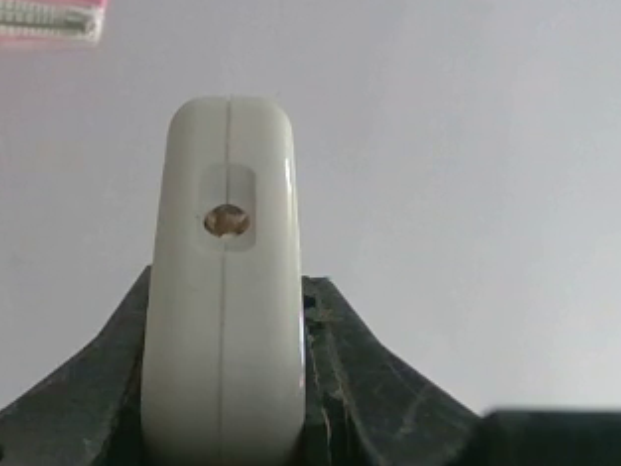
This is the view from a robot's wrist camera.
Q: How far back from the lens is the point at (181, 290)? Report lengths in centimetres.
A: Around 9.1 centimetres.
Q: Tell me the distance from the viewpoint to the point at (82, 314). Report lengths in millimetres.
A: About 836 millimetres.
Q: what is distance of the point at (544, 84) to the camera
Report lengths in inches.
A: 36.3 inches, roughly.
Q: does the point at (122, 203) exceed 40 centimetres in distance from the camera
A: yes
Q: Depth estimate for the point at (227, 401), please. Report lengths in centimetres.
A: That's 8.4 centimetres.
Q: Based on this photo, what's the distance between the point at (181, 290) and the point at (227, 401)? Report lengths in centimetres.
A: Best guess: 1.3 centimetres.
